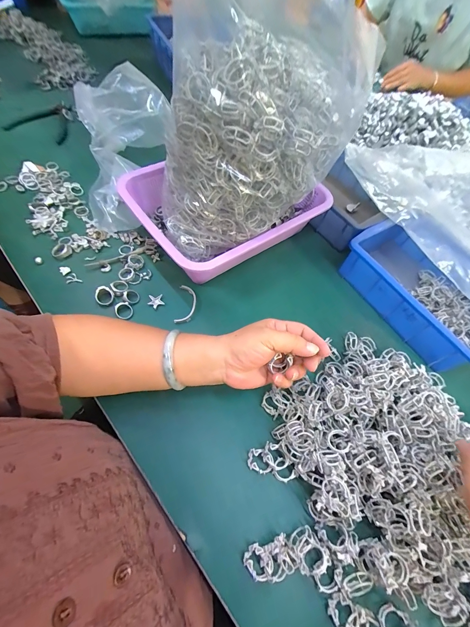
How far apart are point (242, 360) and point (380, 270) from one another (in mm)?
276

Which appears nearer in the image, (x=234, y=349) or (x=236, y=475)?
(x=234, y=349)

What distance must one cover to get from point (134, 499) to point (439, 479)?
0.307 m

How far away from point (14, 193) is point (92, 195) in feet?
0.481

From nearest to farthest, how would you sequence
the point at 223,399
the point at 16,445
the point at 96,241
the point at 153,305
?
the point at 16,445 → the point at 223,399 → the point at 153,305 → the point at 96,241

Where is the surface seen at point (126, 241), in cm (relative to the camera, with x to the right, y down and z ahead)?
(-17.9, -11.9, 45.7)

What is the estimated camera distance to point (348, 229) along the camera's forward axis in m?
0.478

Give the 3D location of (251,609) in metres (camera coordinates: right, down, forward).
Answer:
(0.015, 0.284, 0.258)

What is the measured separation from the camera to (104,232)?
1.477 feet

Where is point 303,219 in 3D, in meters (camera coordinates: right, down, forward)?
(0.106, -0.146, 0.432)

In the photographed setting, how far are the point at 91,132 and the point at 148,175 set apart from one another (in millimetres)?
157

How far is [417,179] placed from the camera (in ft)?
2.038

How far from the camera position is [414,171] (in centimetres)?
62.1

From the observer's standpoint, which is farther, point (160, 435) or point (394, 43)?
point (394, 43)

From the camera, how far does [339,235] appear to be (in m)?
0.491

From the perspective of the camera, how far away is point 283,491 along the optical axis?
0.307 m

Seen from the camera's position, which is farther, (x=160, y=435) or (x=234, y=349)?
(x=160, y=435)

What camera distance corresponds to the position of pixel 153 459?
1.028ft

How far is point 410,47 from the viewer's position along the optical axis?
891 millimetres

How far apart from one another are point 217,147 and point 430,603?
1.615 ft

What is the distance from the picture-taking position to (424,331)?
0.394 m

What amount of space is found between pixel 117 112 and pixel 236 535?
707mm

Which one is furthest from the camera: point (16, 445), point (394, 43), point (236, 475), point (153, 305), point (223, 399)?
point (394, 43)
